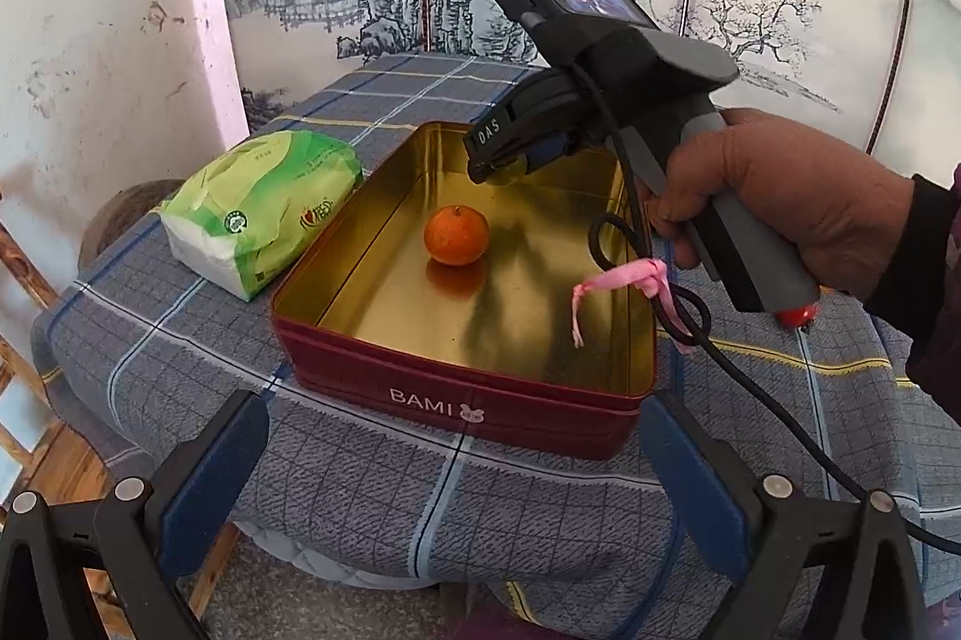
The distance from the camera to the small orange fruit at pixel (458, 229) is 27 cm.
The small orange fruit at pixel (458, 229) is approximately 4 cm in width.
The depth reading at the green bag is 26 cm.
